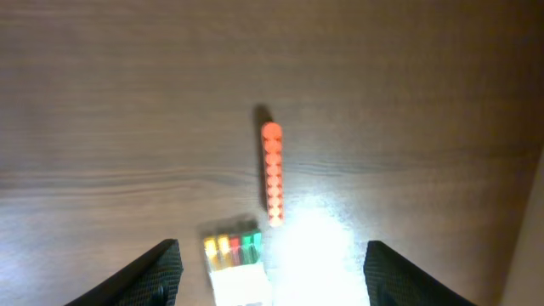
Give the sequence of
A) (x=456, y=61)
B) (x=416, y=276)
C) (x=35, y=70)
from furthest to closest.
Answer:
(x=456, y=61) → (x=35, y=70) → (x=416, y=276)

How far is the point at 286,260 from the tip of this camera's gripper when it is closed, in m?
0.288

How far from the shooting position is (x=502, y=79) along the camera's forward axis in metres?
0.343

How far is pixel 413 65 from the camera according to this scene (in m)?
0.319

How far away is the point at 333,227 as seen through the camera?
0.359 metres

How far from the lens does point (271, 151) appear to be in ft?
0.958

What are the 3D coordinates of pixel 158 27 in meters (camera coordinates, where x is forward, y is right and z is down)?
(0.265, -0.107, -0.120)

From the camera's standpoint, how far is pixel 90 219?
0.304m

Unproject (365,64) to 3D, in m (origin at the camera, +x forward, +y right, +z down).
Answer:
(0.309, 0.107, -0.099)

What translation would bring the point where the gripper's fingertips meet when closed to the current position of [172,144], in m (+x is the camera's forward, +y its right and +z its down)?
(0.201, -0.104, -0.043)

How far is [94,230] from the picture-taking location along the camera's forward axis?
308 millimetres

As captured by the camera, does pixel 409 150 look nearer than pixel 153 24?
No

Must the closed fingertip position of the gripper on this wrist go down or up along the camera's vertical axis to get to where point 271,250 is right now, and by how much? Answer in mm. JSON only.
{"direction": "down", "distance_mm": 91}

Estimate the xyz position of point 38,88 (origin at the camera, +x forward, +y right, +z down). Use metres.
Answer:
(0.262, -0.222, -0.061)

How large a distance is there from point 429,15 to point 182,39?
0.891 ft

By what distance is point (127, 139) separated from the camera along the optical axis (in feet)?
0.943

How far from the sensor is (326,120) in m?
0.318

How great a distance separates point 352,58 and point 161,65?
0.666 feet

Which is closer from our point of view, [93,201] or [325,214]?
[93,201]

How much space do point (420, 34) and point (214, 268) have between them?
35.8cm

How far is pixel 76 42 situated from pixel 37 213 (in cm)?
18.5

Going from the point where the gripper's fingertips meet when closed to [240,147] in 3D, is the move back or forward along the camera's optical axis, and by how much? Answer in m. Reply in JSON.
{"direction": "forward", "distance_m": 0.215}

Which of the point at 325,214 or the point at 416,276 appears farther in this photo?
the point at 325,214

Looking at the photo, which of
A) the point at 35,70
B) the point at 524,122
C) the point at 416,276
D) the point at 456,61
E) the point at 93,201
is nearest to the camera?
the point at 416,276

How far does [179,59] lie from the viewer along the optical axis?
10.85 inches

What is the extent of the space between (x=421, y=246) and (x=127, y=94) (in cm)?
42.6

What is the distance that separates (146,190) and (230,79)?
15.4 cm
